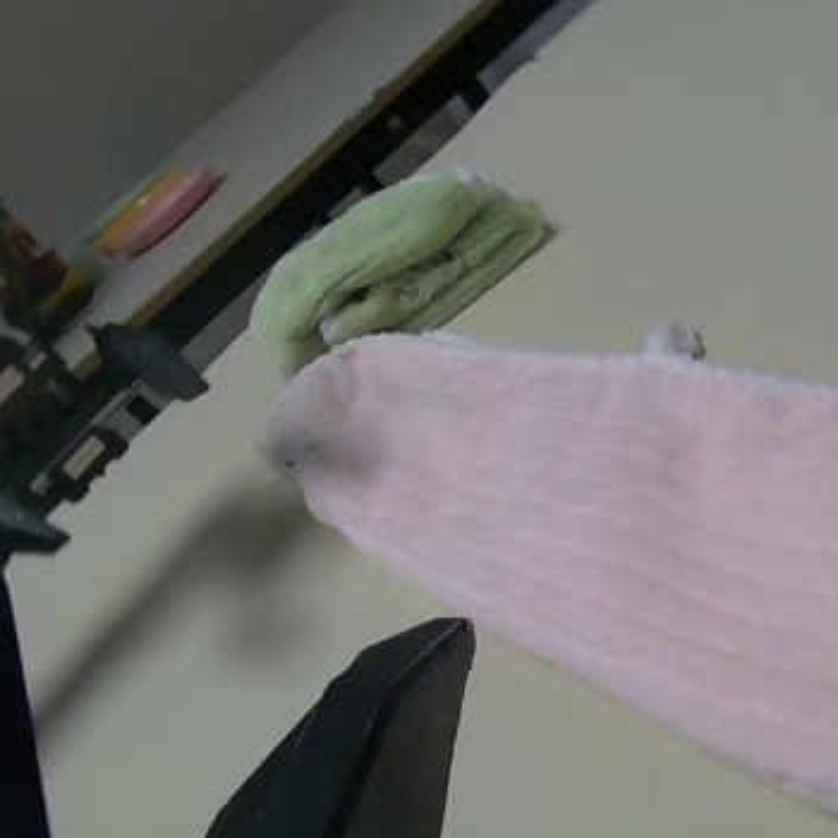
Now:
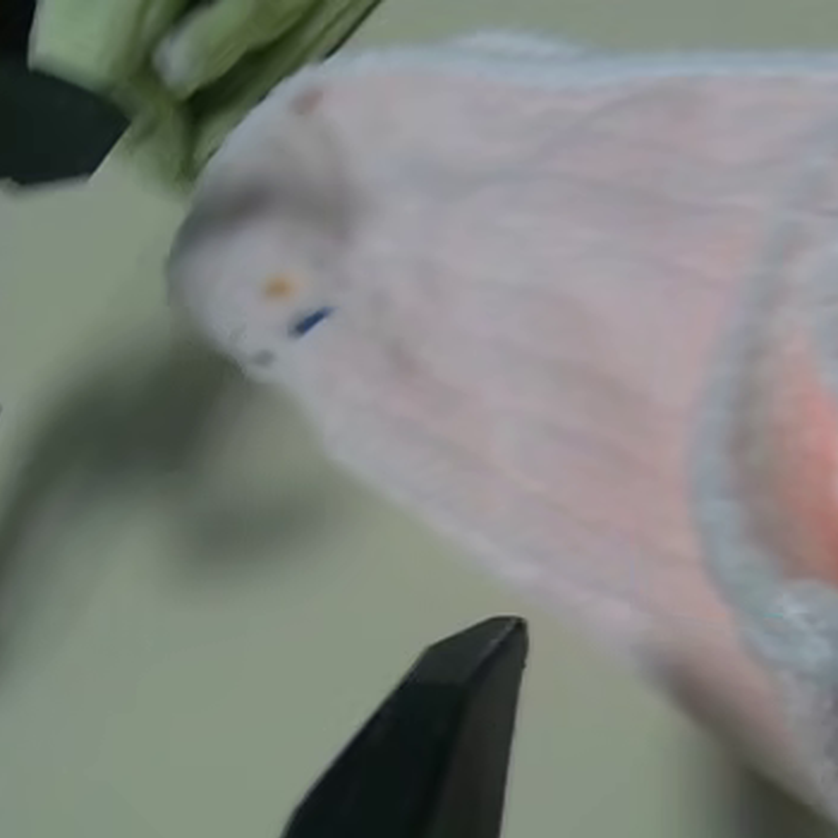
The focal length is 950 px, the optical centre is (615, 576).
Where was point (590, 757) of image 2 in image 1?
hidden
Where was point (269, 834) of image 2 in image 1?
[248, 753]
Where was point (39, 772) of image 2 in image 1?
[130, 720]
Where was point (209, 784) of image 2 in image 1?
[225, 728]
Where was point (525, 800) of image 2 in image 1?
hidden
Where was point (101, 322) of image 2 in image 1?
[248, 467]
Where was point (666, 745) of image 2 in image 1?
hidden
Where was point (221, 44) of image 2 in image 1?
[362, 321]
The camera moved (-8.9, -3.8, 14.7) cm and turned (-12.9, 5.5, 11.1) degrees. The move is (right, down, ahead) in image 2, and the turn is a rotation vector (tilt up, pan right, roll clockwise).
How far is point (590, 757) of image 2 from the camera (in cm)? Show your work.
In image 1: hidden, so can't triangulate
Depth by eye ≈ 16.1 cm
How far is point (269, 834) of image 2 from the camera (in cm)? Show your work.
In image 1: (248, 753)
Lens distortion: small
Without the rotation = (248, 753) rotated by (12.9, -5.5, -11.1) degrees = (171, 618)
Disparity in y = 618 - 834 = -216 px
Pixels from centre = 618 - 576 = 42 px
Depth = (focal length · move down - pixels from centre · move ahead) / disparity = (950 · (-3.8) - 42 · 14.7) / (-216) = (-3610 - 617.4) / (-216) = -4227.4 / (-216) = 19.6 cm
